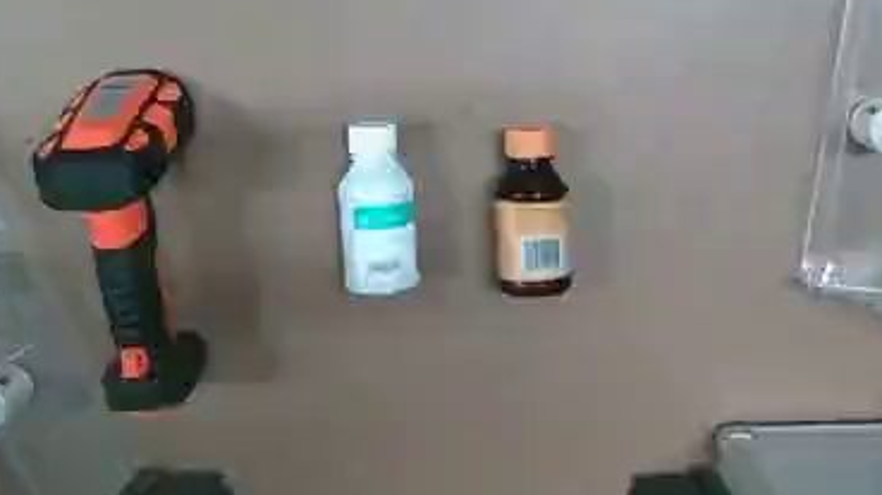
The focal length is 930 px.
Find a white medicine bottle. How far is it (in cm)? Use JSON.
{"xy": [374, 209], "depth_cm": 54.1}
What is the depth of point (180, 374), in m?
0.545
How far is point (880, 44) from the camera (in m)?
0.560
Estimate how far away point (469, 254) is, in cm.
59.0
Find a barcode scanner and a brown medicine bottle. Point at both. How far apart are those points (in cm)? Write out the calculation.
Barcode scanner: pixel (123, 228), depth ~ 50.7 cm
Brown medicine bottle: pixel (531, 214), depth ~ 54.3 cm
Offset in the image plane ~ 22.6 cm
Depth offset = 54.3 - 50.7 = 3.6 cm
Total distance = sqrt(offset in the image plane**2 + depth offset**2) = sqrt(22.6**2 + 3.6**2) = 22.9 cm
